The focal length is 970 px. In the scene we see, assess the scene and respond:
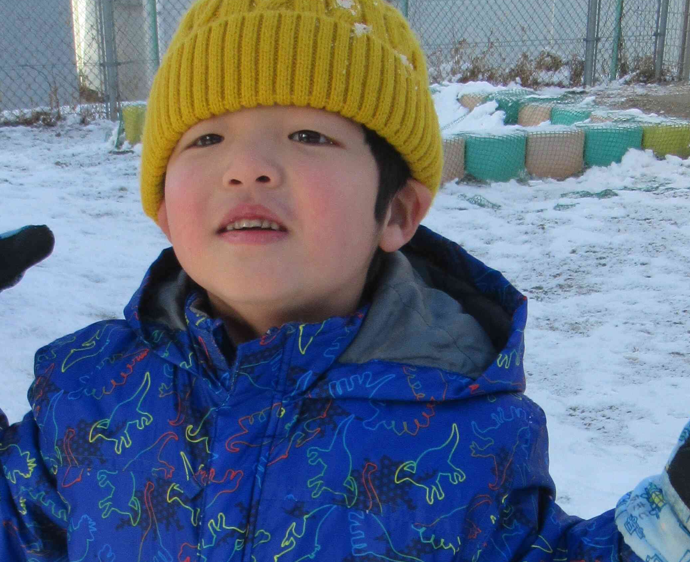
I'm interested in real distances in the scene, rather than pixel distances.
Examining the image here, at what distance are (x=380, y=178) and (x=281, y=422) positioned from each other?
35 cm

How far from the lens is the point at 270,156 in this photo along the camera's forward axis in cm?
114

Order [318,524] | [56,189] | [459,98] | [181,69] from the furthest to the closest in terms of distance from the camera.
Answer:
[459,98], [56,189], [181,69], [318,524]

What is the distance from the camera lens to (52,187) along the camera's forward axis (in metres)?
6.22

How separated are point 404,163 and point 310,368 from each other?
1.15ft

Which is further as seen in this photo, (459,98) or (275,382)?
(459,98)

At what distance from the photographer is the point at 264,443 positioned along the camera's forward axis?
1.08 m

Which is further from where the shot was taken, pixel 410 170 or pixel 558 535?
pixel 410 170

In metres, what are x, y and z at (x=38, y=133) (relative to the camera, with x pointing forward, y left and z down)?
(8.04, 2.55, -1.23)

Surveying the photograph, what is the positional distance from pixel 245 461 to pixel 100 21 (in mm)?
7562

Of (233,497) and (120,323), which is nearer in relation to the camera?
(233,497)

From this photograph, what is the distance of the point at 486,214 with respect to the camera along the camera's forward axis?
5772 mm

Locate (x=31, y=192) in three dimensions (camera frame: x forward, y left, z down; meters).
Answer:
(6.03, 1.95, -0.55)

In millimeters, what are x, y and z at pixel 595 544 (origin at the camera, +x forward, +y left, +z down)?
(1044, -268, 281)

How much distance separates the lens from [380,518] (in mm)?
1055

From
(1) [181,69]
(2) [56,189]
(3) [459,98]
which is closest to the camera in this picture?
(1) [181,69]

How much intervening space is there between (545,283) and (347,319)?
366 cm

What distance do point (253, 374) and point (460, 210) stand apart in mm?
4814

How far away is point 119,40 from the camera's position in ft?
36.9

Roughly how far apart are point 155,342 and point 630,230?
4635 millimetres

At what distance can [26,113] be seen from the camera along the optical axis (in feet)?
28.3

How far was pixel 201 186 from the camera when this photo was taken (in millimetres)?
1152

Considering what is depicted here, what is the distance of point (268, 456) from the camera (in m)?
1.08
